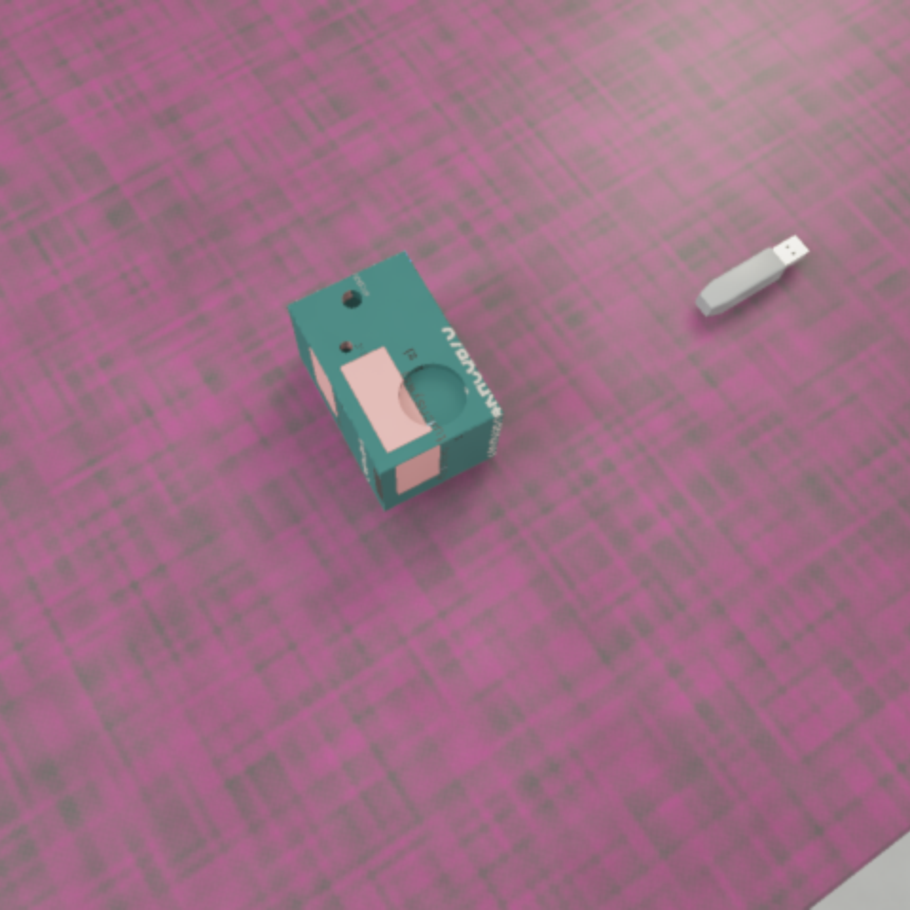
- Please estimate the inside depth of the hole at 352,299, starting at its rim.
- About 0.2 inches
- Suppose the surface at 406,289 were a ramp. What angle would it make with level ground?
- About 0 degrees
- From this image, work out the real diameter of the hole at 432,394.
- About 0.9 inches
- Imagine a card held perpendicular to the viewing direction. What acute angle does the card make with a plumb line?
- About 70 degrees
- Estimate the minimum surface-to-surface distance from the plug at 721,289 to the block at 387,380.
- About 3.8 inches
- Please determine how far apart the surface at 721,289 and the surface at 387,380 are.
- About 5.4 inches
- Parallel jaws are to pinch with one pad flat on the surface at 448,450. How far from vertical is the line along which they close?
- About 89 degrees
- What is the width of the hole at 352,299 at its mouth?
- About 0.3 inches
